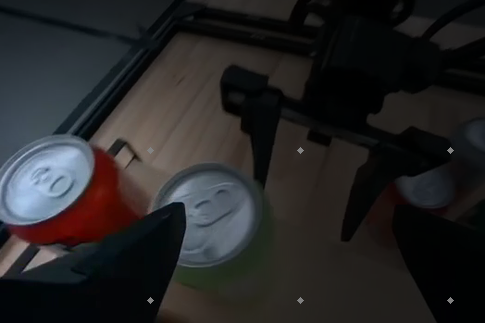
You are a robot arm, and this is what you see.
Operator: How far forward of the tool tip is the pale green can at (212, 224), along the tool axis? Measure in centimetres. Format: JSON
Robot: {"value_cm": 2.4}
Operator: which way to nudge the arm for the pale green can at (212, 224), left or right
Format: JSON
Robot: {"value": "left"}
